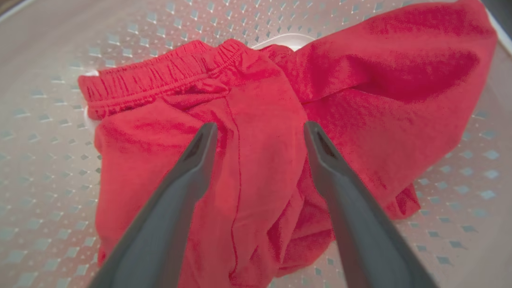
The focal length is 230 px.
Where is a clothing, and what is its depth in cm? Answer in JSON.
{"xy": [343, 85], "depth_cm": 16.1}
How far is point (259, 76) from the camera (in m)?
0.168
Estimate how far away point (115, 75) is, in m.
0.138
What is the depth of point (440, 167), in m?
0.172
